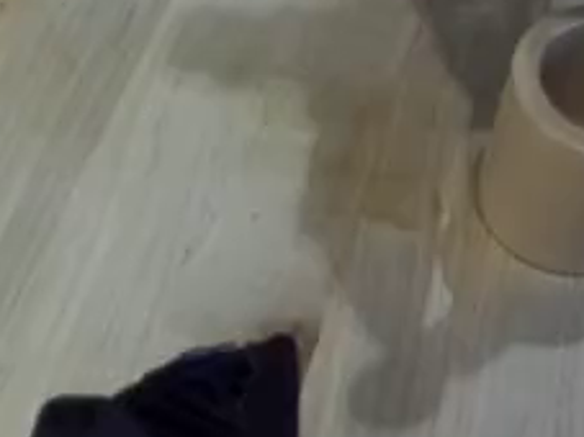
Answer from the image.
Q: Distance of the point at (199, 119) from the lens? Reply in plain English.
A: It's roughly 32.6cm from the lens.
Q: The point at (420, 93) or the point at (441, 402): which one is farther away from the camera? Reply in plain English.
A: I'd go with the point at (420, 93).
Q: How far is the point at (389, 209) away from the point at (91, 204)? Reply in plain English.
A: It's about 9.7cm.
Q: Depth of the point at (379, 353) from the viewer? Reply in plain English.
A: I'd estimate 27.5cm.
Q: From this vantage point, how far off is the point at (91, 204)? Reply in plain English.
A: About 30.6cm from the camera.
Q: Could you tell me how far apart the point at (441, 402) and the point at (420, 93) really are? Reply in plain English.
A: 11.8cm
